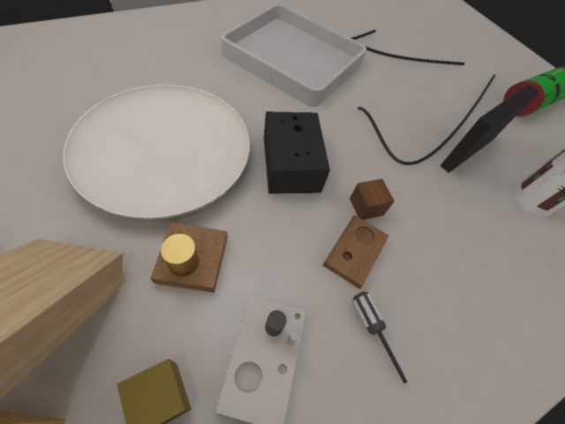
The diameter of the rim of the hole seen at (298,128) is 1.4 cm.
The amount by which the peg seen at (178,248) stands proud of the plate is 3.9 cm.
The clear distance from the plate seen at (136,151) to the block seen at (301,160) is 2.5 cm.
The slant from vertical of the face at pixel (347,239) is 90 deg.
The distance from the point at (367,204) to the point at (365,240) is 4.9 cm.
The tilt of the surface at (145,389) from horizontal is 0 deg.
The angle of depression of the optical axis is 58 deg.
